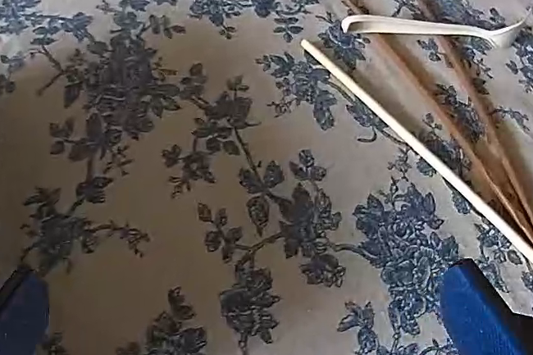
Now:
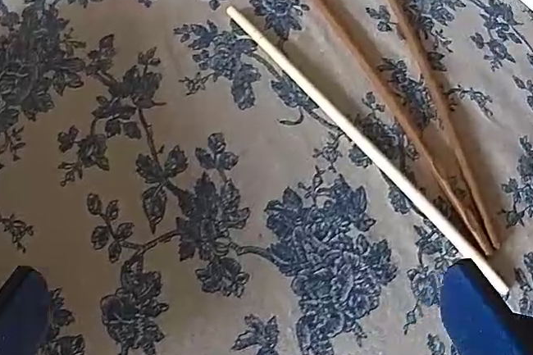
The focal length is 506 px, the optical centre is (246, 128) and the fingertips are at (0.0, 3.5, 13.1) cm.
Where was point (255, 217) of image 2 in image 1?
[345, 220]
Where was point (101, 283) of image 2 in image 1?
[217, 280]
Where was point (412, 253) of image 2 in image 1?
[475, 246]
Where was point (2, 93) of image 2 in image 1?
[102, 115]
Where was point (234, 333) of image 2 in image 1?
[337, 317]
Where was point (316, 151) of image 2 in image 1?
[390, 163]
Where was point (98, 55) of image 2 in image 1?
[190, 81]
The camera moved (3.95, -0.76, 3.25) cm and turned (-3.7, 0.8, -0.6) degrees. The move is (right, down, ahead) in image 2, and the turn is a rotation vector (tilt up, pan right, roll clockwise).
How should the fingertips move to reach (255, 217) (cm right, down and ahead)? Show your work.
Match in image 1: (345, 220)
Lens distortion: small
Corrected for the turn = (345, 220) rotated by (3.7, -0.8, 0.6) degrees = (336, 187)
Parallax in x = 336 − 255 = 81 px
Pixels from centre = 336 − 246 = 90 px
Depth = (focal length × move right − pixels from centre × move ahead) ÷ parallax = (506 × 3.95 − 90 × 3.25) ÷ 81 = (1998.7 − 292.5) ÷ 81 = 1706.2 ÷ 81 = 21.1 cm
Right of the camera = (x − centre x) × depth ÷ focal length = (255 − 246) × 21.1 ÷ 506 = 0.4 cm
Down from the camera = (y − centre y) × depth ÷ focal length = (217 − 128) × 21.1 ÷ 506 = 3.7 cm
From the fingertips = (right, down, depth) − fingertips = (0.4, 3.7, 21.1) − (0.0, 3.5, 13.1) = (0.4, 0.2, 8.0) cm
Between the fingers? no
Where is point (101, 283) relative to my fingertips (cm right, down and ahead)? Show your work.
Match in image 1: (217, 280)
Lens distortion: too large to triangulate
Depth ≈ 18.1 cm
Right of the camera ≈ -5.5 cm
Down from the camera ≈ 5.9 cm
From the fingertips = (right, down, depth) − fingertips = (-5.5, 5.9, 18.1) − (0.0, 3.5, 13.1) = (-5.5, 2.4, 5.0) cm
Between the fingers? no
